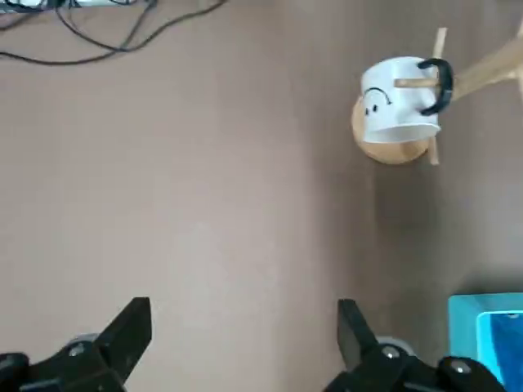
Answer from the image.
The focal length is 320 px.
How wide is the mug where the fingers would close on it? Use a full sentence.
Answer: A gripper closing on the mug needs an opening of about 10.2 cm.
